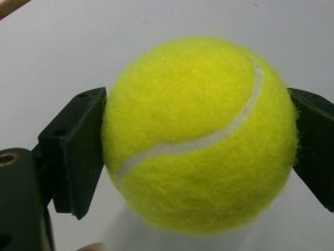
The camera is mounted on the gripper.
Q: Tell me how wide the tennis ball at [199, 134] is.
A: 0.067 m.
